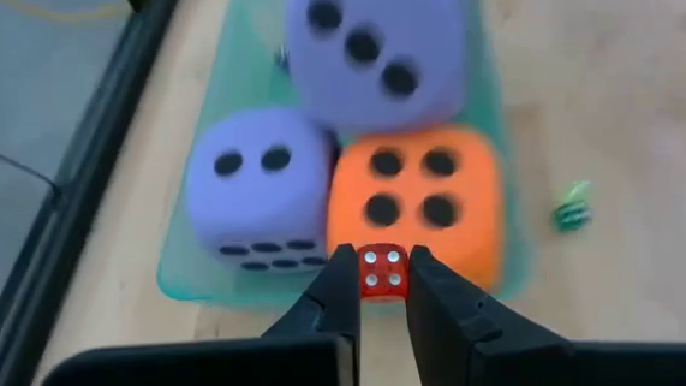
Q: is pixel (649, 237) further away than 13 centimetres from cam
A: yes
